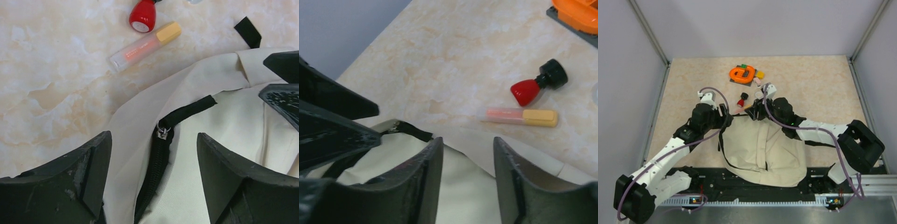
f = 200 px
- required lateral move for the matt black cap at pixel (553, 75): Right.
- the matt black cap at pixel (553, 75) ahead of fingertips along the gripper's pointing direction: 138 mm.
